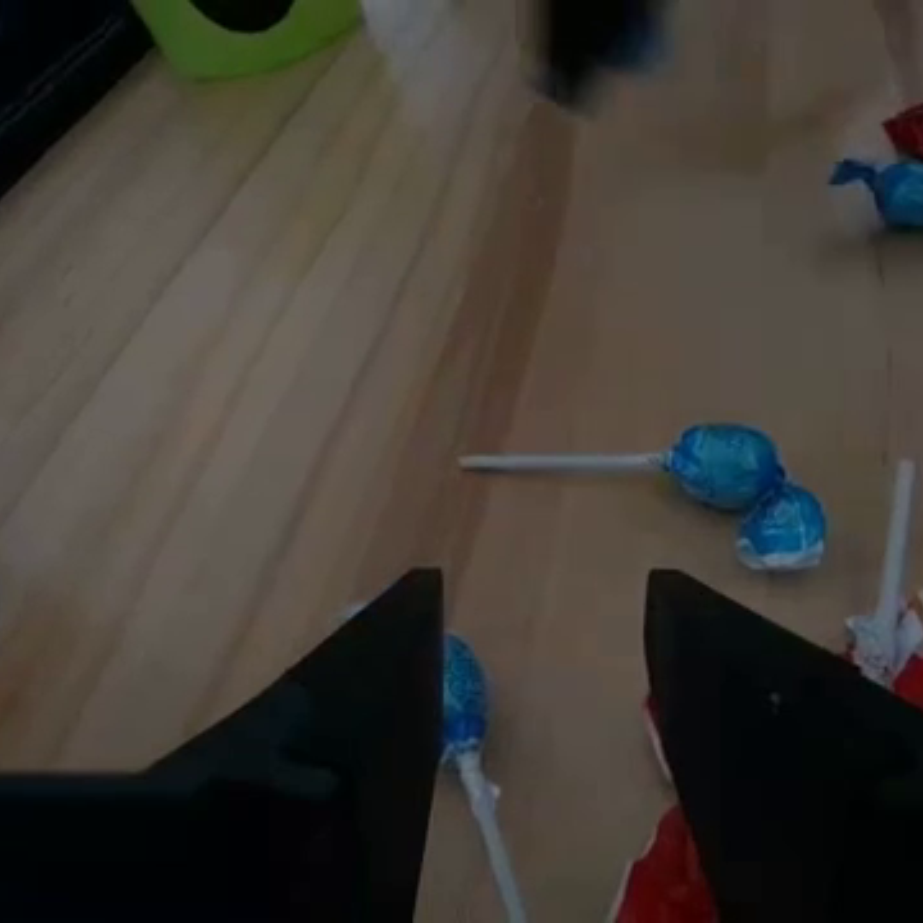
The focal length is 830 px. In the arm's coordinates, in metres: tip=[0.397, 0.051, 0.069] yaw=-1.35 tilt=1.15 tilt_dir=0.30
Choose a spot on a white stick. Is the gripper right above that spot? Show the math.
White stick: pixel (478, 785)
Going straight down, the gripper lands at: (600, 820)
Gap right in the picture ~ -0.023 m
Gap up in the picture ~ 0.006 m
Picture right, in the arm's axes = (cos(yaw), sin(yaw)) = (cos(-1.35), sin(-1.35)) = (0.219, -0.976)
Picture up, in the arm's axes = (-sin(yaw), cos(yaw)) = (0.976, 0.219)
Move = gap right * picture right + gap up * picture up = -0.023 * (0.219, -0.976) + 0.006 * (0.976, 0.219) = (0.001, 0.024) m
New position = tip + move = (0.397, 0.051) + (0.001, 0.024) = (0.398, 0.075) m
Length of the move = sqrt(0.001**2 + 0.024**2) = 0.024 m
Lined up (within 0.02 m)? 0.024 >= 0.02, so no
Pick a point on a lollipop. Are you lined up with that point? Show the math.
Lollipop: pixel (921, 201)
Going straight down, the gripper lands at: (600, 820)
Gap right in the picture ~ 0.111 m
Gap up in the picture ~ 0.158 m
Picture right, in the arm's axes = (cos(yaw), sin(yaw)) = (cos(-1.35), sin(-1.35)) = (0.219, -0.976)
Picture up, in the arm's axes = (-sin(yaw), cos(yaw)) = (0.976, 0.219)
Move = gap right * picture right + gap up * picture up = 0.111 * (0.219, -0.976) + 0.158 * (0.976, 0.219) = (0.179, -0.074) m
New position = tip + move = (0.397, 0.051) + (0.179, -0.074) = (0.576, -0.023) m
Length of the move = sqrt(0.179**2 + (-0.074)**2) = 0.194 m
Lined up (within 0.02 m)? 0.194 >= 0.02, so no
